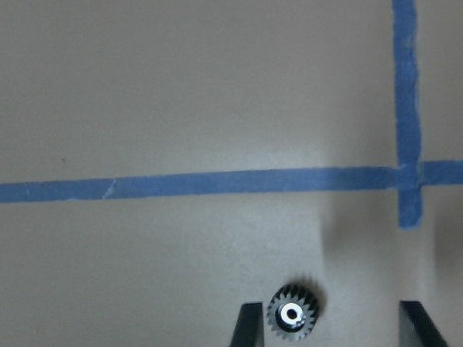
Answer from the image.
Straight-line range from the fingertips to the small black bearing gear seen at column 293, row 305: 1.4 inches.
